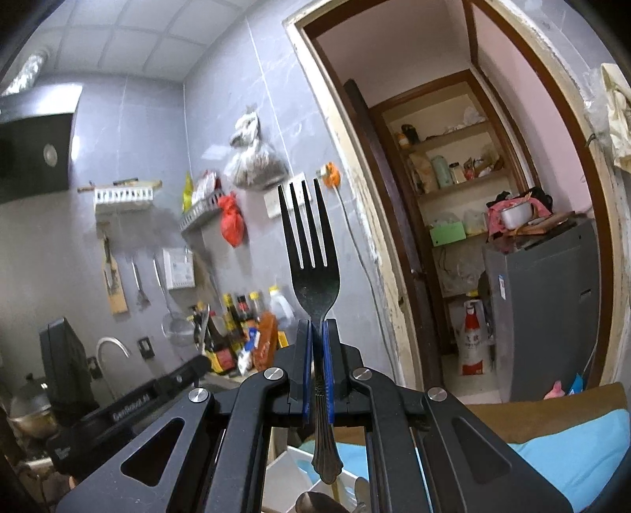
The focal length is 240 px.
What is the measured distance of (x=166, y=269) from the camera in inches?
32.52

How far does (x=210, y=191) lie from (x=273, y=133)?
0.33m

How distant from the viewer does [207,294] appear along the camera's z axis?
0.96 meters

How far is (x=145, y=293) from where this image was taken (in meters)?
0.76

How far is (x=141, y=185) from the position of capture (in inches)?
27.96

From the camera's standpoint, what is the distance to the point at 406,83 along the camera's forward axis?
1427mm

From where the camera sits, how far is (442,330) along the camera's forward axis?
1.61m

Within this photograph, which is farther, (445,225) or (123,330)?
(445,225)

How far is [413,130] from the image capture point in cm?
155.7

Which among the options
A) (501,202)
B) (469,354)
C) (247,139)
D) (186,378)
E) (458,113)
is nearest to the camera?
(186,378)

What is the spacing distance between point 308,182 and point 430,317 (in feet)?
3.16

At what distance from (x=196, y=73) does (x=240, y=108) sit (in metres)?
0.63

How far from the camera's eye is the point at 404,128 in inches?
63.42

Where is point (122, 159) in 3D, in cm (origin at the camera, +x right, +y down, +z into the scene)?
(-83.0, -45.1, 73.8)

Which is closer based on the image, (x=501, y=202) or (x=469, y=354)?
(x=501, y=202)

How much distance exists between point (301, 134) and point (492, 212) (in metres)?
1.25

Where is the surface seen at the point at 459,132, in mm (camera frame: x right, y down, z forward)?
(1086, -967, 1364)
